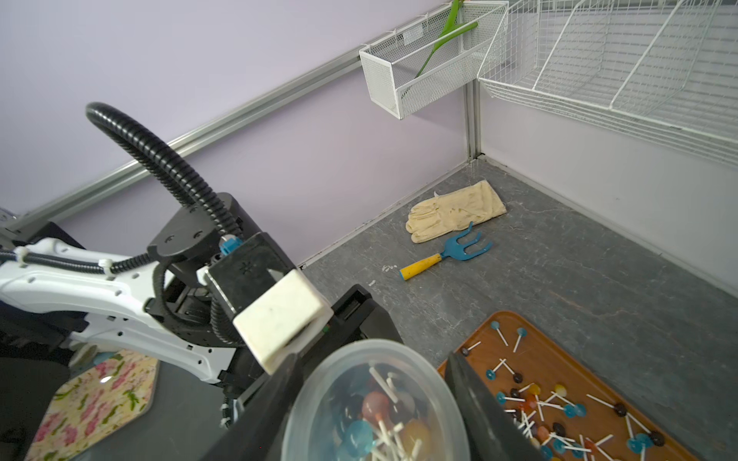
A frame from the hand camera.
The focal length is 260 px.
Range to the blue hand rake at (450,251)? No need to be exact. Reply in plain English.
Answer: Looking through the camera, the blue hand rake at (450,251) is about 24in away.
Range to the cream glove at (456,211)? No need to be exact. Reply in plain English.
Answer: Looking through the camera, the cream glove at (456,211) is about 27in away.
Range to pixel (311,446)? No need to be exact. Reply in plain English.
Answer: Looking through the camera, pixel (311,446) is about 3in away.
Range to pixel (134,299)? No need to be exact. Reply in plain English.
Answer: Looking through the camera, pixel (134,299) is about 10in away.
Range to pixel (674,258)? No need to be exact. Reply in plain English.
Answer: Looking through the camera, pixel (674,258) is about 18in away.
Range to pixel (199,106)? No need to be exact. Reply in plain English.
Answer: Looking through the camera, pixel (199,106) is about 20in away.
